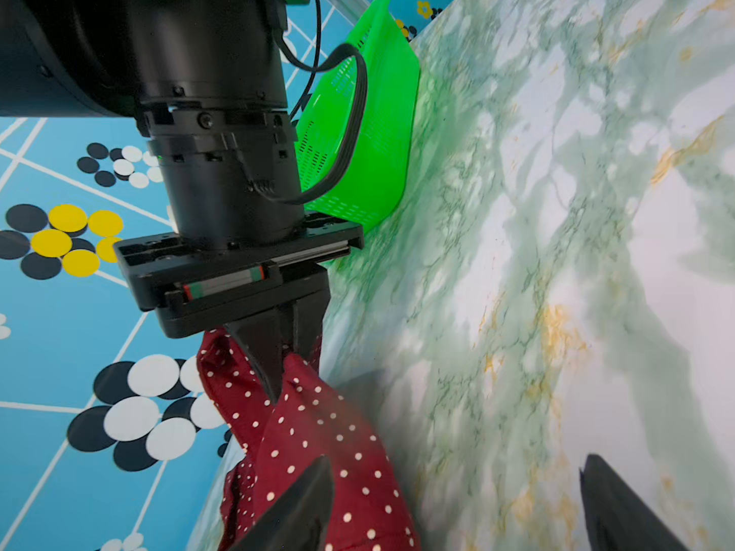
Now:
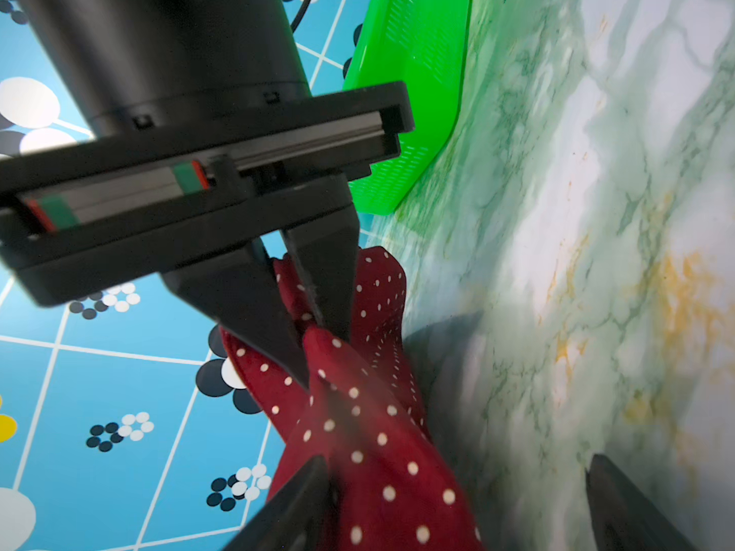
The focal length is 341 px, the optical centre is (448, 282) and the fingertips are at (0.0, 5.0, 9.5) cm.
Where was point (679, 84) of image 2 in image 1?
[553, 213]
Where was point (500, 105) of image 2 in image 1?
[442, 194]
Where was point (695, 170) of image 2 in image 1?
[560, 260]
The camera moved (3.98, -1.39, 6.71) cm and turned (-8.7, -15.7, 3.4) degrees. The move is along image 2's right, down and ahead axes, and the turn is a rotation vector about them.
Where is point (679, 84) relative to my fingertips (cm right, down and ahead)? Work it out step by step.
In image 1: (553, 213)
Lens distortion: small, but non-square pixels can throw off triangulation
Depth ≈ 12.2 cm
Right of the camera ≈ 8.3 cm
Down from the camera ≈ -6.6 cm
From the fingertips = (right, down, depth) - fingertips = (8.3, -6.6, 12.2) - (0.0, 5.0, 9.5) = (8.3, -11.6, 2.7) cm
Between the fingers? no
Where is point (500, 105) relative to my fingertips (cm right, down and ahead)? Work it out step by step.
In image 1: (442, 194)
Lens distortion: small
Corrected for the turn = (442, 194) rotated by (8.7, 15.7, -3.4) degrees = (532, 129)
Disparity in x = 532 - 500 = 32 px
Pixels from centre = 532 - 448 = 84 px
Depth = (focal length * move right - pixels from centre * move ahead) / disparity = (341 * 3.98 - 84 * 6.71) / 32 = (1357.18 - 563.64) / 32 = 793.54 / 32 = 24.8 cm
Right of the camera ≈ 3.8 cm
Down from the camera ≈ -12.1 cm
From the fingertips = (right, down, depth) - fingertips = (3.8, -12.1, 24.8) - (0.0, 5.0, 9.5) = (3.8, -17.1, 15.3) cm
Between the fingers? no
